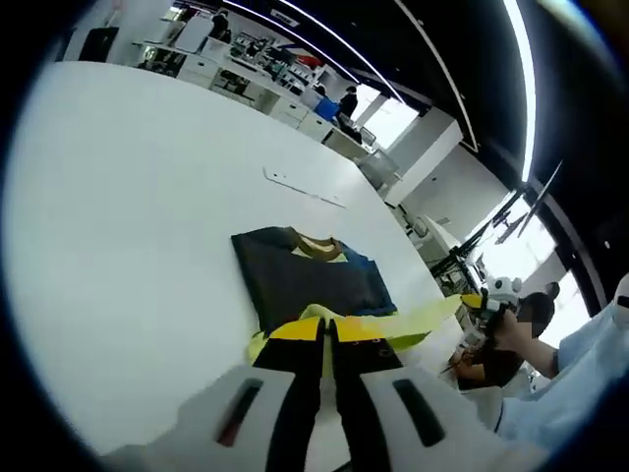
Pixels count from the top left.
<question>Tell me which of the point at <344, 110> and the garment at <313, 280> sits nearer to the lens.
(A) the garment at <313, 280>
(B) the point at <344, 110></question>
<answer>A</answer>
<question>Which is closer: the point at <386, 163>, the point at <254, 122>?
(A) the point at <386, 163>
(B) the point at <254, 122></question>
<answer>B</answer>
<question>Estimate the distance between the camera and the point at <435, 372>.
(A) 1.58 m
(B) 0.75 m
(C) 0.36 m
(D) 3.31 m</question>
<answer>C</answer>
<question>What's the distance to the point at <294, 340> from the camera position?
(A) 0.05 m
(B) 0.08 m</question>
<answer>B</answer>
